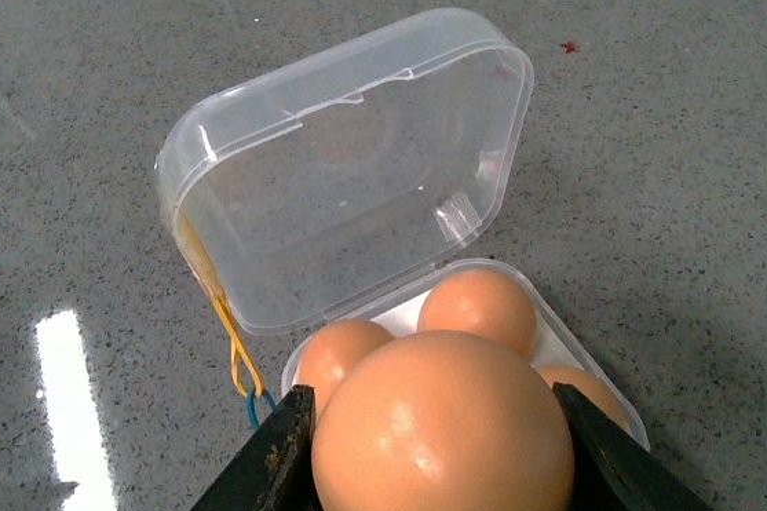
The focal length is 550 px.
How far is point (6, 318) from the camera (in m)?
0.271
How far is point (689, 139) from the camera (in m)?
0.295
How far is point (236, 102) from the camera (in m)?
0.123
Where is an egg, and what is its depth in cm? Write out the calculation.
Pixel: (444, 452)
Endpoints: (313, 466), (572, 466)
Size in pixels = 572 - 313 = 259 px
True size ≈ 3.8 cm
Distance from the camera = focal length · true size / size in pixels = 550 · 3.8 / 259 = 8.1 cm
